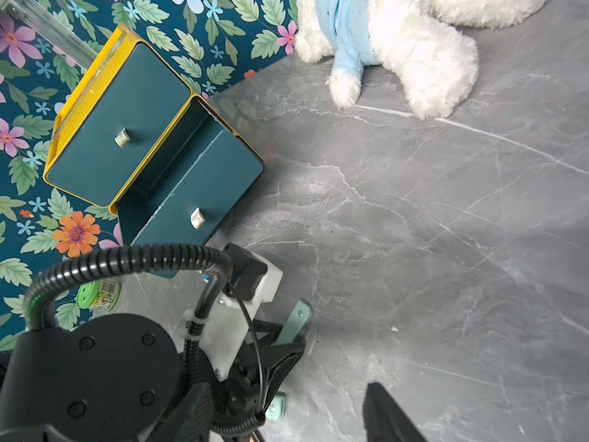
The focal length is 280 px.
The teddy — depth (centimeters)?

30 cm

Where do I need to move, side to side and up and down, to be pointing at the teddy (centimeters)?

Right 12 cm, up 14 cm

